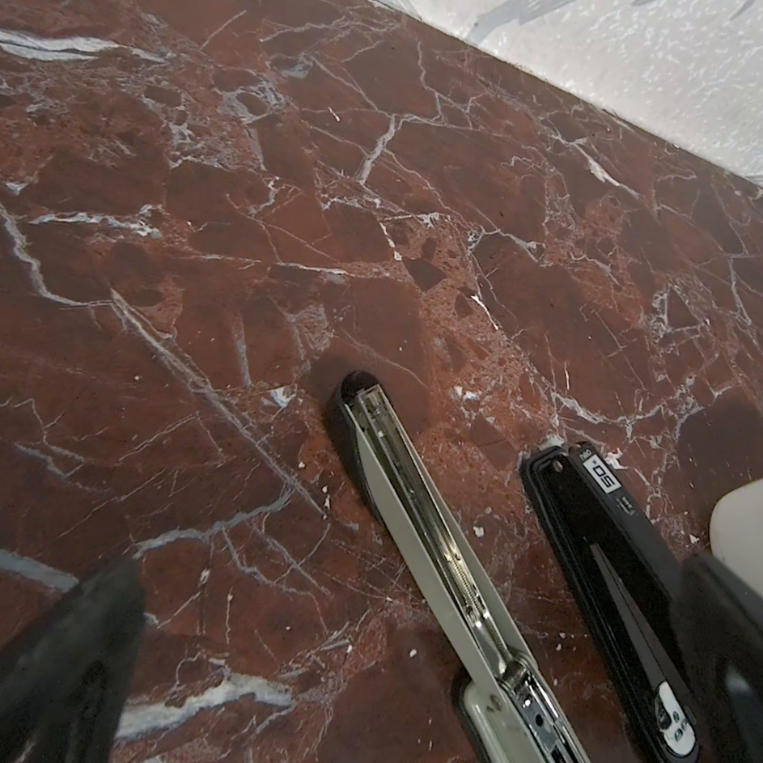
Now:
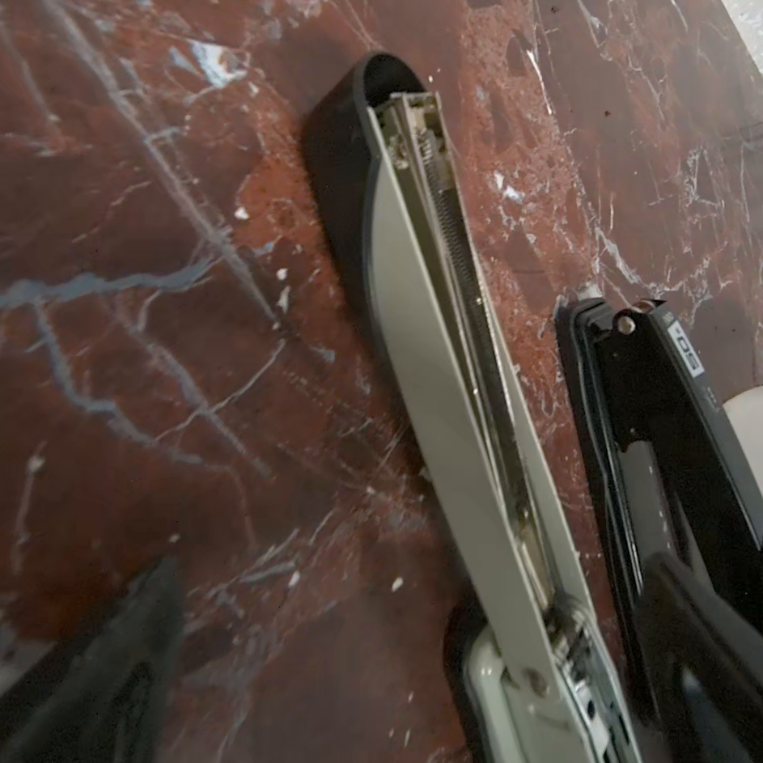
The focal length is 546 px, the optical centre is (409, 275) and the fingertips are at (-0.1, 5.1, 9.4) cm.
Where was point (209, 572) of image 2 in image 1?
[306, 644]
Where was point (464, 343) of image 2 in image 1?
[416, 515]
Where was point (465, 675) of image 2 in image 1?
[463, 708]
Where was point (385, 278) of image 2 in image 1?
[372, 482]
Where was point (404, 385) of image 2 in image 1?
[395, 539]
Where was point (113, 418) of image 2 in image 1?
[256, 574]
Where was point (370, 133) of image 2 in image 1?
[348, 417]
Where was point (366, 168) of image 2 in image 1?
[351, 432]
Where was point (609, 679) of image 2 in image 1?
[547, 702]
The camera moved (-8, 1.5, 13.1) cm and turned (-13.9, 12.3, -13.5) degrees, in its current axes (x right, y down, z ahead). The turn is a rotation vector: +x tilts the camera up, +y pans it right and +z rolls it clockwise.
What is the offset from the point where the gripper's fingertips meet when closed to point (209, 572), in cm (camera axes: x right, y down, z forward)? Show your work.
Match in image 1: (306, 644)
Lens distortion: small, but non-square pixels can throw off triangulation
Depth by eye ~ 10.4 cm
Right of the camera ~ -3.8 cm
Down from the camera ~ 5.3 cm
From the fingertips = (right, down, depth) - fingertips = (-3.8, 5.3, 10.4) - (-0.1, 5.1, 9.4) = (-3.7, 0.2, 1.0) cm
Would the fingertips close on that exact spot? maybe
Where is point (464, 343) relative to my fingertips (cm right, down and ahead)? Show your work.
Match in image 1: (416, 515)
Lens distortion: small
Without the rotation = (416, 515) rotated by (13.9, -12.3, 13.5) degrees = (262, 357)
Disparity in x = 262 - 464 = -202 px
Pixels from centre = 262 - 409 = -147 px
Depth = (focal length * move right - pixels from centre * move ahead) / disparity = (546 * (-8) - (-147) * 13.1) / (-202) = (-4368 - (-1925.7)) / (-202) = -2442.3 / (-202) = 12.1 cm
Right of the camera = (x - centre x) * depth / focal length = (464 - 409) * 12.1 / 546 = 1.2 cm
Down from the camera = (y - centre y) * depth / focal length = (343 - 275) * 12.1 / 546 = 1.5 cm
From the fingertips = (right, down, depth) - fingertips = (1.2, 1.5, 12.1) - (-0.1, 5.1, 9.4) = (1.3, -3.6, 2.7) cm
Would the fingertips close on that exact spot? no
